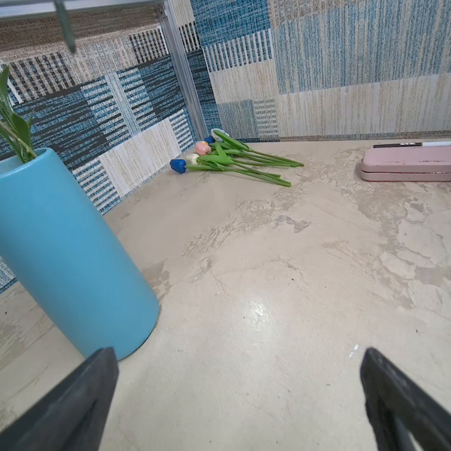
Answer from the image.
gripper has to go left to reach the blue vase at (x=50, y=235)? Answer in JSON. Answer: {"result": true}
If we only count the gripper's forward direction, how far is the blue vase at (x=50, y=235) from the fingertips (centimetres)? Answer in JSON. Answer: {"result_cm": 12.7}
